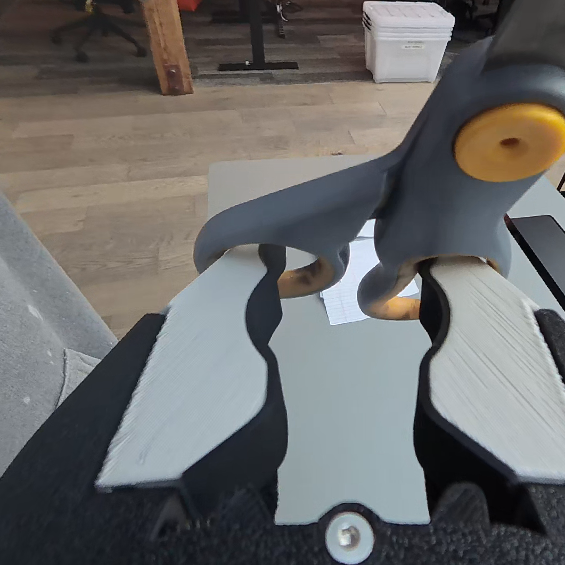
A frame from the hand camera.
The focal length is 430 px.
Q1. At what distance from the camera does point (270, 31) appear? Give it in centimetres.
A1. That's 371.2 cm.

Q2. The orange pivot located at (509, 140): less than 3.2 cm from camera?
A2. no

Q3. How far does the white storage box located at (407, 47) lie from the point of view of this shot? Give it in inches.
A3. About 107.6 in.

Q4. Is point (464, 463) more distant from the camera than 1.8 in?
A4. yes

